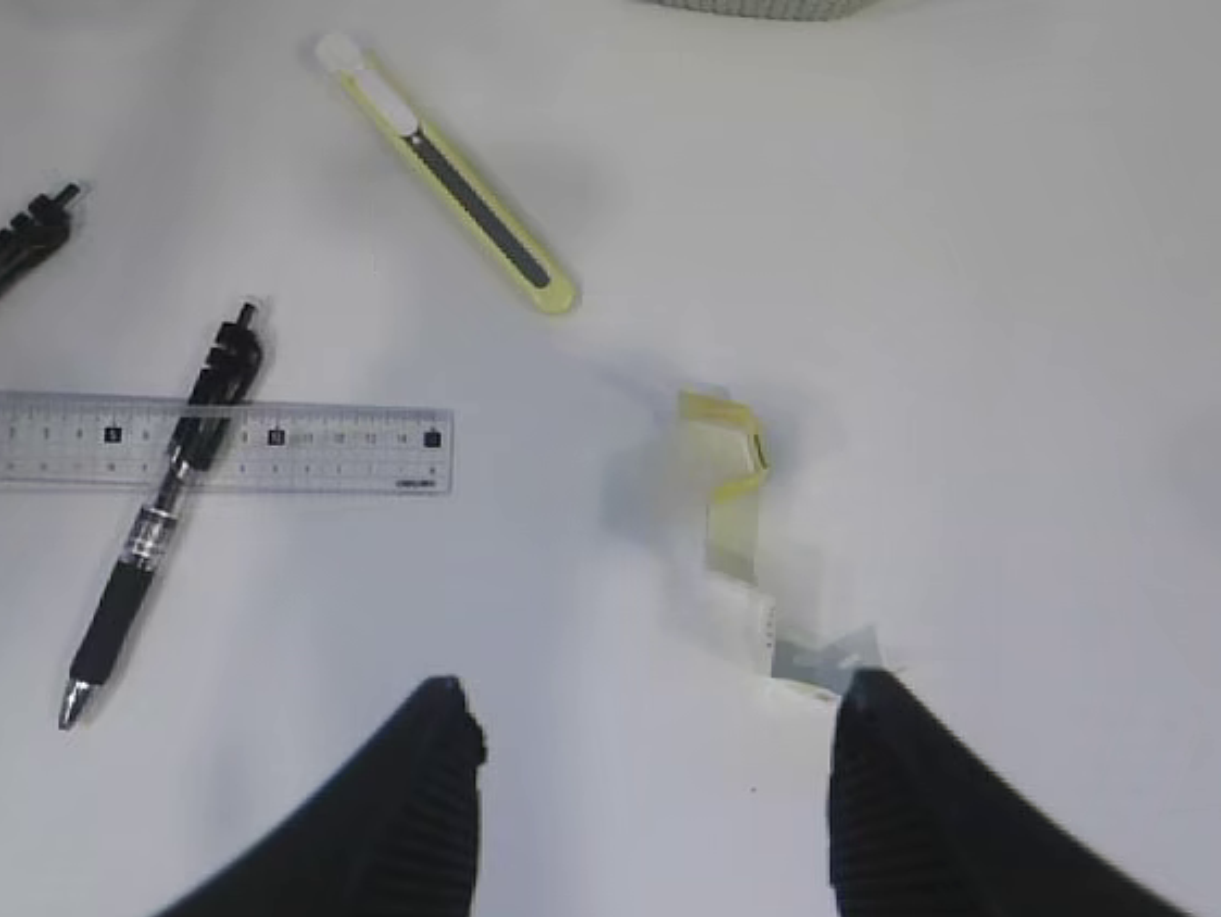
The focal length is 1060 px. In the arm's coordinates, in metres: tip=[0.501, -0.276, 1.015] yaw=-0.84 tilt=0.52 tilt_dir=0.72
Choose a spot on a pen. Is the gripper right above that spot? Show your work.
Pen: at (235, 357)
Going straight down, the gripper lands at: (633, 623)
Offset right in the picture ≈ -0.132 m
Offset up in the picture ≈ 0.090 m
Picture right, in the arm's axes = (cos(yaw), sin(yaw)) = (cos(-0.84), sin(-0.84)) = (0.667, -0.745)
Picture up, in the arm's axes = (-sin(yaw), cos(yaw)) = (0.745, 0.667)
Move = offset right × picture right + offset up × picture up = -0.132 × (0.667, -0.745) + 0.090 × (0.745, 0.667) = (-0.021, 0.158) m
New position = tip + move = (0.501, -0.276) + (-0.021, 0.158) = (0.480, -0.118) m
Length of the move = √((-0.021)² + 0.158²) = 0.159 m
Lined up (within 0.02 m)? 0.159 ≥ 0.02, so no
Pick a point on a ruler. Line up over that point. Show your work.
Ruler: at (18, 440)
Going straight down, the gripper lands at: (633, 623)
Offset right in the picture ≈ -0.195 m
Offset up in the picture ≈ 0.061 m
Picture right, in the arm's axes = (cos(yaw), sin(yaw)) = (cos(-0.84), sin(-0.84)) = (0.667, -0.745)
Picture up, in the arm's axes = (-sin(yaw), cos(yaw)) = (0.745, 0.667)
Move = offset right × picture right + offset up × picture up = -0.195 × (0.667, -0.745) + 0.061 × (0.745, 0.667) = (-0.085, 0.186) m
New position = tip + move = (0.501, -0.276) + (-0.085, 0.186) = (0.416, -0.090) m
Length of the move = √((-0.085)² + 0.186²) = 0.205 m
Lined up already (within 0.02 m)? 0.205 ≥ 0.02, so no
